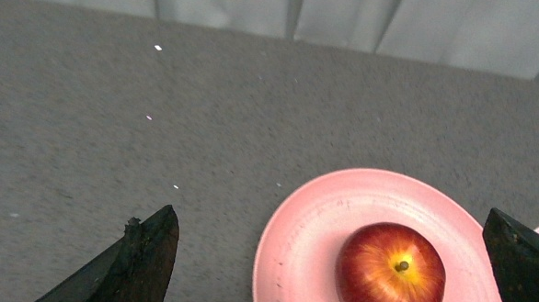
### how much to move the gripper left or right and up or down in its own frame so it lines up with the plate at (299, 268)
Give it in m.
left: 0.005 meters and down: 0.177 meters

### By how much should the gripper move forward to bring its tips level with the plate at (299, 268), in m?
0.146 meters

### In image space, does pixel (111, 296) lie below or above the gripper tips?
below

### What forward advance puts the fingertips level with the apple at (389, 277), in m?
0.095 meters

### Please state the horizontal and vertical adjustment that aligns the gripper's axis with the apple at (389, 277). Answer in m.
right: 0.055 meters and down: 0.131 meters

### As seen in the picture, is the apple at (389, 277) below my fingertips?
yes

